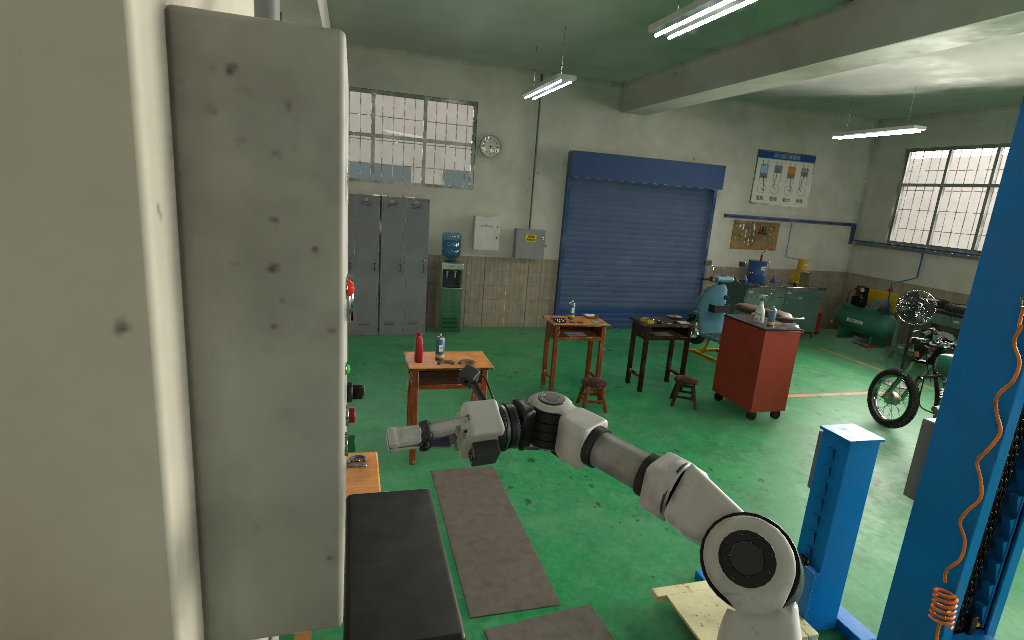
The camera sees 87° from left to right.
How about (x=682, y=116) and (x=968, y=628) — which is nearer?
(x=968, y=628)

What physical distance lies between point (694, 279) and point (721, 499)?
8.670m

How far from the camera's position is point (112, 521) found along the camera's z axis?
1.595ft

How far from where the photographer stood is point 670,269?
28.303ft

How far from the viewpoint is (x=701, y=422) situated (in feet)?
16.790

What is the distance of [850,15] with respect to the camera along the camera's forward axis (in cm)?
423.1

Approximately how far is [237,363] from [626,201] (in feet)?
26.553

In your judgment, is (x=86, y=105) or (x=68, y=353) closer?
(x=86, y=105)

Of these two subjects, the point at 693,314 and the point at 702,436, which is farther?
the point at 693,314

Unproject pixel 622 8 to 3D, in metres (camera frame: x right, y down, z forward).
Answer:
(0.967, -2.727, 4.773)

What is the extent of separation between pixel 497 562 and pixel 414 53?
6.264 metres

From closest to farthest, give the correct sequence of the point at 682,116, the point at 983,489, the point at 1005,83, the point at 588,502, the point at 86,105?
the point at 86,105, the point at 983,489, the point at 588,502, the point at 1005,83, the point at 682,116

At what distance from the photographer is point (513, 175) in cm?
764.5

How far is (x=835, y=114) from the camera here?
8830mm

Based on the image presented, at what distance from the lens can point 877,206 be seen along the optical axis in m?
9.092

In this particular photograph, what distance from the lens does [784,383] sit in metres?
5.212

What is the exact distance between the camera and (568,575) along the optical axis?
291.2 cm

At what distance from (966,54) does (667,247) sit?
405.8 cm

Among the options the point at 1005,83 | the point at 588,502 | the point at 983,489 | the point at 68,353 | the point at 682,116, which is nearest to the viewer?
the point at 68,353

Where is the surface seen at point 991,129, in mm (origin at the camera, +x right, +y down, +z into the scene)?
(6576, -2613, 7476)

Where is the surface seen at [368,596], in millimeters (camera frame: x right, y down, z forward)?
(-194, 374, 736)

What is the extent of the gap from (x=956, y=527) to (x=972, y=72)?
637.5 centimetres

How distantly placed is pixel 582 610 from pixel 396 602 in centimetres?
225.0
